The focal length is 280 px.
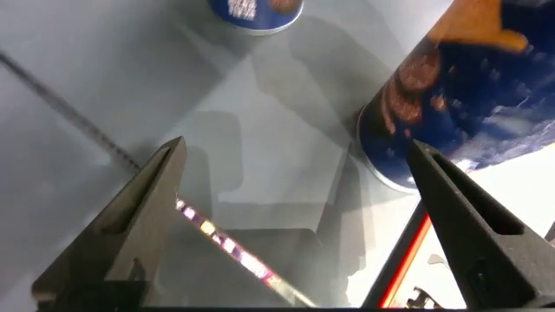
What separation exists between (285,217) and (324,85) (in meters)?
0.091

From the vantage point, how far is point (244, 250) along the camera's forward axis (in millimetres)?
150

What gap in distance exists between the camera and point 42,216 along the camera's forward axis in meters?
0.145

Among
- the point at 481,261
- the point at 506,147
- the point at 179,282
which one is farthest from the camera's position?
the point at 179,282

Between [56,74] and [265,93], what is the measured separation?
0.413 feet

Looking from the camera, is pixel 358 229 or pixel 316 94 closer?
pixel 358 229

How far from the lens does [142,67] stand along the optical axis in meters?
0.179

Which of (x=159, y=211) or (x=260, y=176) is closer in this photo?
(x=159, y=211)

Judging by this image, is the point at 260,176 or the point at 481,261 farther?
the point at 260,176

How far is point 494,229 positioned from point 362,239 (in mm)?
77

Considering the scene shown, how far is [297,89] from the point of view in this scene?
0.186m

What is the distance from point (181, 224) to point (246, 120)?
0.071m

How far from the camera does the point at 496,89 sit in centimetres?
9.1

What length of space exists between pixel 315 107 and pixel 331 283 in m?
0.103

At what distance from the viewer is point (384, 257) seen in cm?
15.5

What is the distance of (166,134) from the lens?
6.54 inches

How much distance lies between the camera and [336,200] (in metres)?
0.164

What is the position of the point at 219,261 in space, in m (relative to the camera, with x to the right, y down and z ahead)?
(-0.030, 0.051, 0.147)

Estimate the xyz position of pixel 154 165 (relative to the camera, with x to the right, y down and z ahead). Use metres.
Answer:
(-0.044, 0.001, 0.102)

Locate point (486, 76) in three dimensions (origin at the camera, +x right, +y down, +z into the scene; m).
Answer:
(0.067, -0.028, 0.091)

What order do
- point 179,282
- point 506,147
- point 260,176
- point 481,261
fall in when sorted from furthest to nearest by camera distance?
point 260,176 → point 179,282 → point 506,147 → point 481,261

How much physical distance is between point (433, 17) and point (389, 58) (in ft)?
0.193

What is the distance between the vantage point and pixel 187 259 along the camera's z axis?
0.479ft
